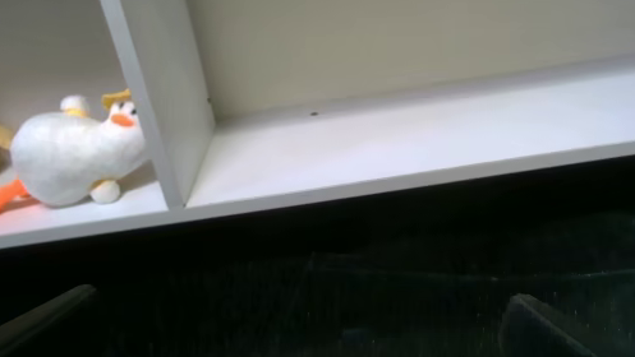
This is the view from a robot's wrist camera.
farther from viewpoint the point at (405, 56) vs the point at (115, 117) = the point at (405, 56)
the point at (390, 214) depth = 41.8 cm
range the point at (390, 214) to the point at (118, 114) = 26.4 cm
camera range to the point at (481, 254) = 35.4 cm
the point at (115, 117) to the point at (405, 56) straight line = 30.9 cm
the point at (118, 114) depth = 33.4 cm
greater camera distance (the point at (493, 166), the point at (179, 28)) = the point at (179, 28)
d(the point at (481, 254), the point at (493, 166)) = 8.0 cm
